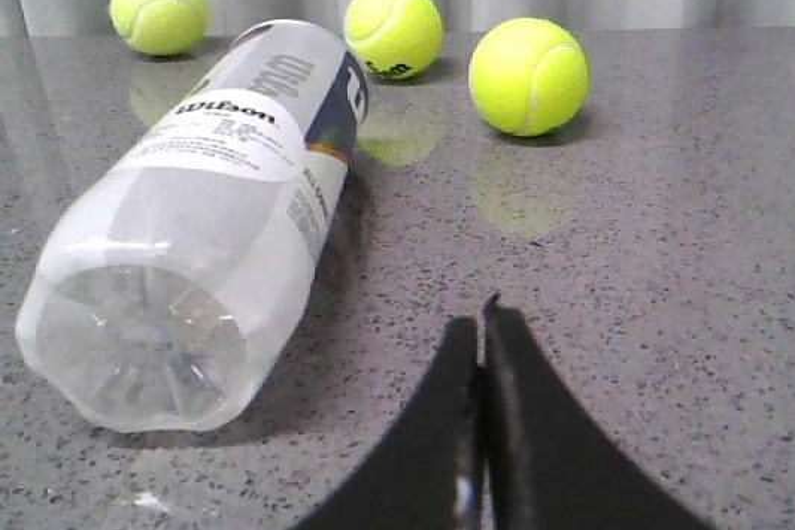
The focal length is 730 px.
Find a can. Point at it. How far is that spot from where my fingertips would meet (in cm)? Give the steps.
Where the fingertips would meet: at (491, 368), depth ≈ 11.7 cm
Can: at (211, 220), depth ≈ 20.9 cm
Forward = object depth - fingertip depth = 20.9 - 11.7 = 9.2 cm
Right of the fingertips ≈ -7.7 cm
Down from the fingertips ≈ -1.7 cm
Straight-line distance = √(forward² + right² + down²) = √(9.2² + (-7.7)² + (-1.7)²) = 12.1 cm
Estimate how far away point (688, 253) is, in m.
0.31
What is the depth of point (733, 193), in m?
0.36
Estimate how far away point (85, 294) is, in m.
0.19
